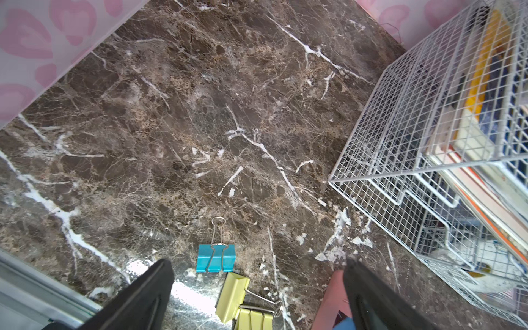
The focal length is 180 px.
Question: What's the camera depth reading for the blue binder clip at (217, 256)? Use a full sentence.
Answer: The depth of the blue binder clip at (217, 256) is 24.3 centimetres.

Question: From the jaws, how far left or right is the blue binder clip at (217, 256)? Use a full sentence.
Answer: Lining my fingers up with the blue binder clip at (217, 256) takes a sideways move of 5.3 centimetres left.

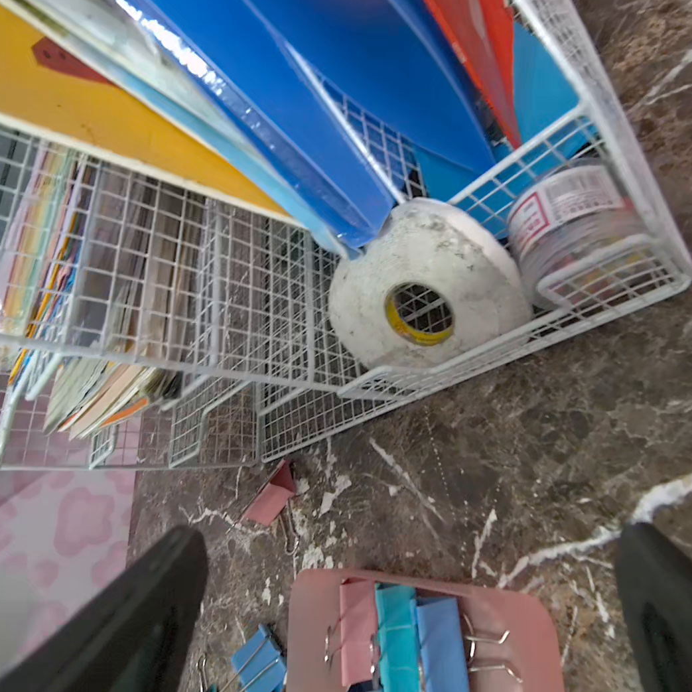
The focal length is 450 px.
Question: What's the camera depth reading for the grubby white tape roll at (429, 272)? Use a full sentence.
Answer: The depth of the grubby white tape roll at (429, 272) is 23.2 centimetres.

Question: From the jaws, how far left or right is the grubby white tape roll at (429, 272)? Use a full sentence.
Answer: Lining my fingers up with the grubby white tape roll at (429, 272) takes a sideways move of 1.2 centimetres right.

